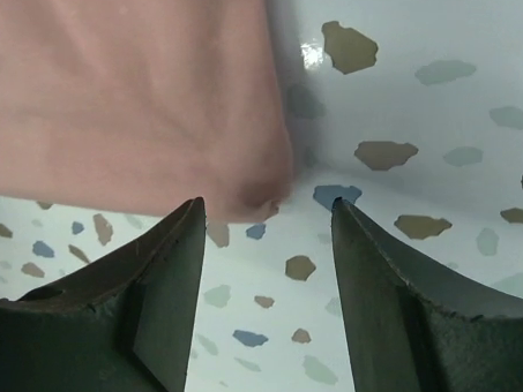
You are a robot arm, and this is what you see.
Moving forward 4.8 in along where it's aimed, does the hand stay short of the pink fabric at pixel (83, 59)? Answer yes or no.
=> No
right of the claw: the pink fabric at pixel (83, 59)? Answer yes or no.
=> No
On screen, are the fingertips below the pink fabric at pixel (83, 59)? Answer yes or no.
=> Yes
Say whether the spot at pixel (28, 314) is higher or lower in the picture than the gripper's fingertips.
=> Lower
